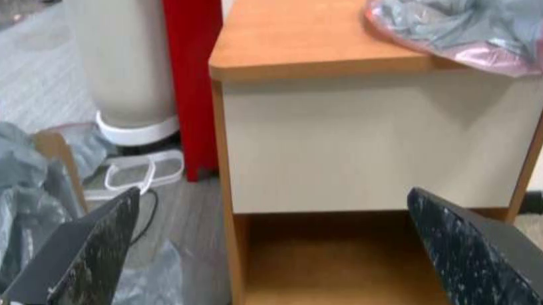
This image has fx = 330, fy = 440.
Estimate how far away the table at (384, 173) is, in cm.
40.5
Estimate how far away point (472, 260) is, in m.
0.091
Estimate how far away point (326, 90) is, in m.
0.364
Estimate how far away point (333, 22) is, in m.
0.437
